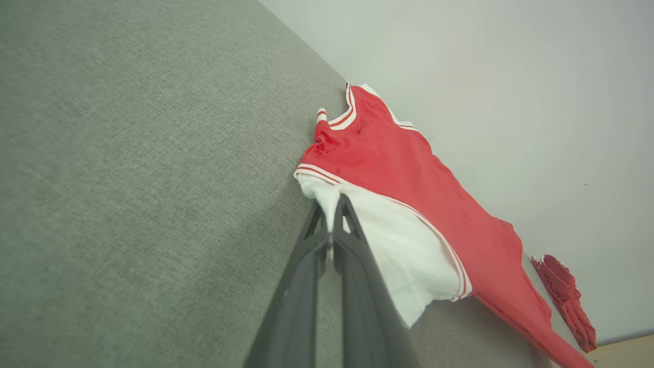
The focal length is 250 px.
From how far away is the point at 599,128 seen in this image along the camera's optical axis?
0.559m

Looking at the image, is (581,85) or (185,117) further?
(581,85)

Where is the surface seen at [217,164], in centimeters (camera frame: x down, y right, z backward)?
(-2.1, -7.5, -16.5)

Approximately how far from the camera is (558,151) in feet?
2.005

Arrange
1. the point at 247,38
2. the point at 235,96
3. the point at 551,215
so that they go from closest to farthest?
the point at 235,96 → the point at 247,38 → the point at 551,215

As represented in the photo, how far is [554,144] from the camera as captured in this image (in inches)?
23.74

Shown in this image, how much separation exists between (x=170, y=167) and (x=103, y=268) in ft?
0.207

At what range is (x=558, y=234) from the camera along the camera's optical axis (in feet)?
2.466

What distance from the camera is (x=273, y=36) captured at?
319 mm

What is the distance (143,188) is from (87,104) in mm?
61

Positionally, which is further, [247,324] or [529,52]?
[529,52]

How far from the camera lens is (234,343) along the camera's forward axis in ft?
0.410

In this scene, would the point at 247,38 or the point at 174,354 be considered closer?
the point at 174,354

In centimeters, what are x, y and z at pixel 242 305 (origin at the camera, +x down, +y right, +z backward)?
(6.1, -4.8, -13.6)

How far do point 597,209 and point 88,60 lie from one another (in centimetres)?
107.5

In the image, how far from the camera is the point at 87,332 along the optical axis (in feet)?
0.310

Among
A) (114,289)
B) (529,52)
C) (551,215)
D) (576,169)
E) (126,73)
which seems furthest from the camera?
(551,215)

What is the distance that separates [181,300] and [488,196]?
0.811 metres

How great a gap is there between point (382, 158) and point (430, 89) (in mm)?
404

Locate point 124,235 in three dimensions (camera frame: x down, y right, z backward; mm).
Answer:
(20, -100, -118)

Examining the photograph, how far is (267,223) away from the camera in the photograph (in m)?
0.167

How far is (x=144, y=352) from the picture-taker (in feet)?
0.342

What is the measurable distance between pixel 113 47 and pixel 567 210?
1.014 metres
